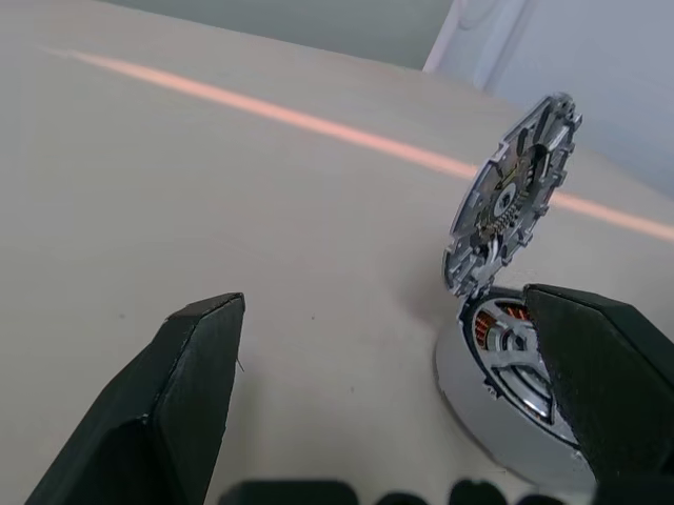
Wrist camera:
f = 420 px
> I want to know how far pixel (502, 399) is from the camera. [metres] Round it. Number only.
0.15
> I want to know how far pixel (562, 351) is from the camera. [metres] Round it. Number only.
0.09
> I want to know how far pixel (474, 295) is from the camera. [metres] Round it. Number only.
0.19
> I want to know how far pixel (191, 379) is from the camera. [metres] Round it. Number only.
0.07
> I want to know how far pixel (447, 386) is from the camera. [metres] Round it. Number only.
0.17
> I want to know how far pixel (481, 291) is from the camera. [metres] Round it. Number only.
0.19
